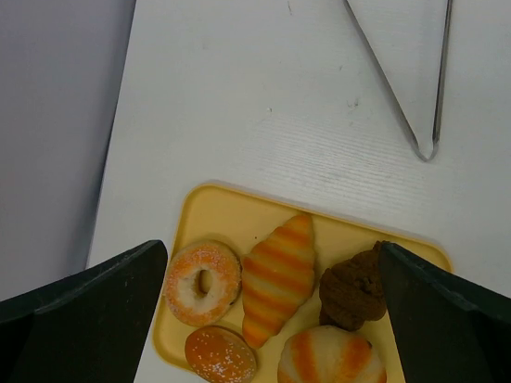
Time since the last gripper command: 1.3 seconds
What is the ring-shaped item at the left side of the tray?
It looks like a toy donut or bagel with a hole in the middle.

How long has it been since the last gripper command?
It has been 1.3 seconds since the last gripper command.

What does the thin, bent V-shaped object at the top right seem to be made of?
It seems to be made of shiny metal.

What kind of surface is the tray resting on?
It is resting on a plain white surface, like a tabletop.

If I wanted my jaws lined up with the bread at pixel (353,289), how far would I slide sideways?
right: 71 mm

